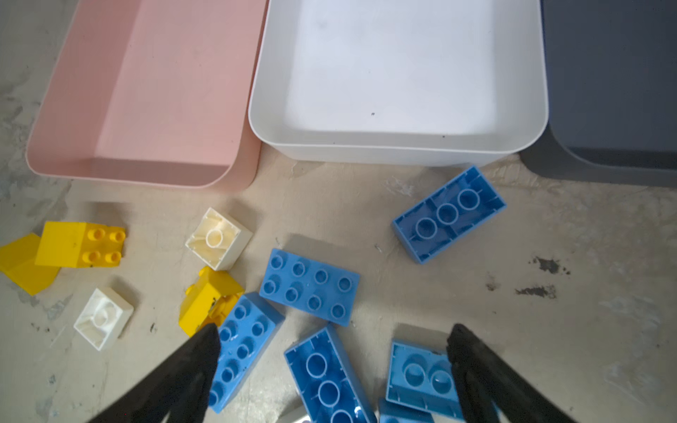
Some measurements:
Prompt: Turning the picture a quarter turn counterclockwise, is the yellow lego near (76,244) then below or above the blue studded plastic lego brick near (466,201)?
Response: Below.

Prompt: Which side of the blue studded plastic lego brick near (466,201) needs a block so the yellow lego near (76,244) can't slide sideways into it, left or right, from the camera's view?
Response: Left.

